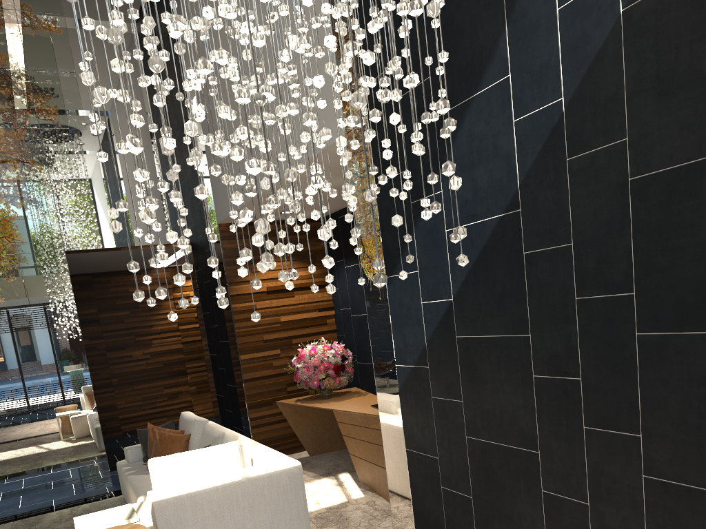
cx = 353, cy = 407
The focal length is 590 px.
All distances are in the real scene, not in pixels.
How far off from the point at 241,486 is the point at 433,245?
6.56 ft

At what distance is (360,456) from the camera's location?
221 inches

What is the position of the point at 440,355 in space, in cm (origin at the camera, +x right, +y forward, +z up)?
(50, 338, 30)

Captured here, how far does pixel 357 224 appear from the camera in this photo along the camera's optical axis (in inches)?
154

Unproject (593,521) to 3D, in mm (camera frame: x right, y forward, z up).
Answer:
(1051, 2602, -499)

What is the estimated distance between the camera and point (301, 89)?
4.25m

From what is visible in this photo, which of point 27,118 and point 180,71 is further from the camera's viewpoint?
point 180,71

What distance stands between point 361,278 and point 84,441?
594 centimetres

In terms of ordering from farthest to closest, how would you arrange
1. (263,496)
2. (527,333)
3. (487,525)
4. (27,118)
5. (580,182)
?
(27,118) > (263,496) > (487,525) > (527,333) > (580,182)

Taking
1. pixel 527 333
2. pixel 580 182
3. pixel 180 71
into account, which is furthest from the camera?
pixel 180 71

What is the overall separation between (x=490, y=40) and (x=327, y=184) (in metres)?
0.95

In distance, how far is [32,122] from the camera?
20.2ft

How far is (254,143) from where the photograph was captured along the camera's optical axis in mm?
2391

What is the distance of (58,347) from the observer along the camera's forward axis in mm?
7271

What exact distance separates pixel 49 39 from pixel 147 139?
1522 mm

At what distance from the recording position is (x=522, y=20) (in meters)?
2.43

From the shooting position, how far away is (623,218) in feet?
7.19

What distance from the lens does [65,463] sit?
24.4ft

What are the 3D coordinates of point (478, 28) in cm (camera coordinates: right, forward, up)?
(56, 265, 169)

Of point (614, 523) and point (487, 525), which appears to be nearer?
point (614, 523)

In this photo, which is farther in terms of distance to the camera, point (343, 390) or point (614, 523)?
point (343, 390)

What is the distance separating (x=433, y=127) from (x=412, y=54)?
41cm

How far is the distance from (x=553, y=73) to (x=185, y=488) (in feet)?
10.00
